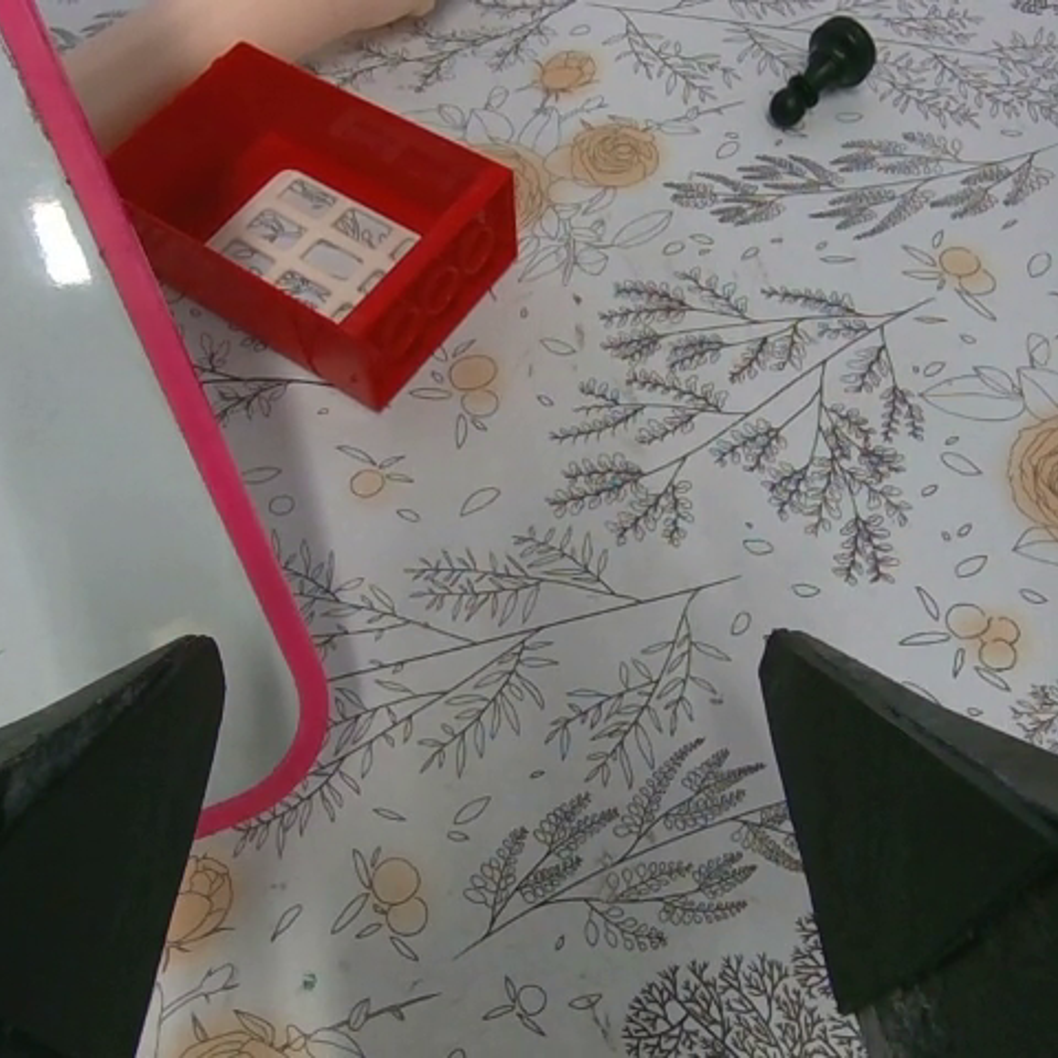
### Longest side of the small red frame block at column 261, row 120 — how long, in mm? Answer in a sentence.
Along its longest axis, the small red frame block at column 261, row 120 measures 104 millimetres.

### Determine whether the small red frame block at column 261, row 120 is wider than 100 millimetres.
no

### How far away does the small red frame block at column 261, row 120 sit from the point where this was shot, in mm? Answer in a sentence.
The z-distance from the camera to the small red frame block at column 261, row 120 is 283 millimetres.

